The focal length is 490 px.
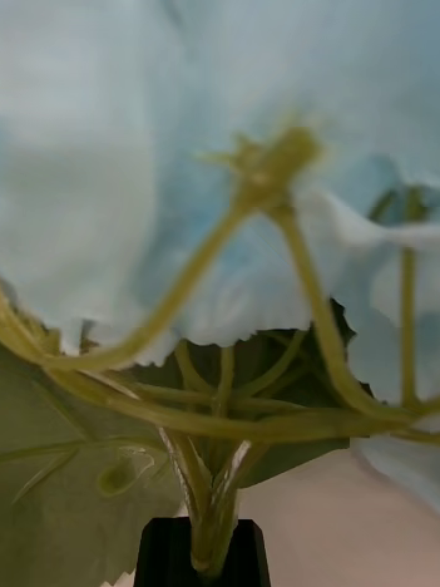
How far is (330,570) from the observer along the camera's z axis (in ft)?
0.407

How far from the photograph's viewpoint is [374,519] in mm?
123

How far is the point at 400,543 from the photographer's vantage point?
12.3 centimetres

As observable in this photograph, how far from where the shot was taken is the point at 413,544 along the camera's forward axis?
123mm

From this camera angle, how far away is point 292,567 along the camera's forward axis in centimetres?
12.5

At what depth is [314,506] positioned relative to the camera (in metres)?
0.123

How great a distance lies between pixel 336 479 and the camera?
12.3 centimetres

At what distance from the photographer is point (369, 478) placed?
0.123 metres

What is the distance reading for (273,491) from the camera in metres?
0.123
